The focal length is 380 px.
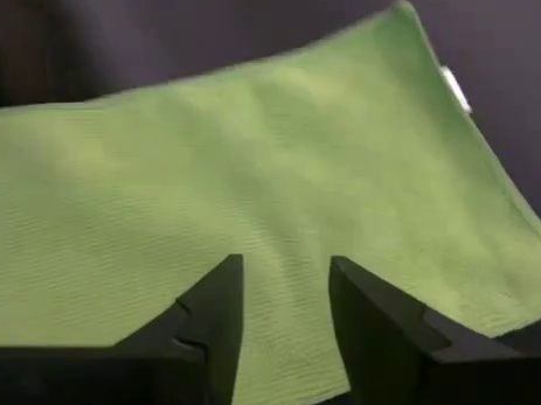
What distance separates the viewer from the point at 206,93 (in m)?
0.182

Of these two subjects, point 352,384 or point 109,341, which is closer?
point 352,384

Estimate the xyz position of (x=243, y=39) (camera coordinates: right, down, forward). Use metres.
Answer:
(-0.014, -0.085, 0.196)

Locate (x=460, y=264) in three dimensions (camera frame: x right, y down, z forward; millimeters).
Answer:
(76, 25, 154)

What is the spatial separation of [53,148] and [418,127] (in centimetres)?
17.1

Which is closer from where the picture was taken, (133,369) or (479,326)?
(133,369)

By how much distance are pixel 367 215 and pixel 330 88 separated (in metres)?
0.068

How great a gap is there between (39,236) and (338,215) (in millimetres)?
126

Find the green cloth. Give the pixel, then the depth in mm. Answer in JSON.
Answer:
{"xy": [171, 202], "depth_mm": 162}

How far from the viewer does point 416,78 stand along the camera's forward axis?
0.194 metres

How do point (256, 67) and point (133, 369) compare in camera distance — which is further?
point (256, 67)

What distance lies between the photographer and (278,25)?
202 mm

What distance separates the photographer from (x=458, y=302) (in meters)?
0.150

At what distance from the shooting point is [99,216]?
157 mm

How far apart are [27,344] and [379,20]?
0.225m

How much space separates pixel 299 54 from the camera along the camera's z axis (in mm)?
195

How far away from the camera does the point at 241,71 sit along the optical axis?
18.9 centimetres

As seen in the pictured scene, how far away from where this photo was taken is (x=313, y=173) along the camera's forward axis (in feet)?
0.558
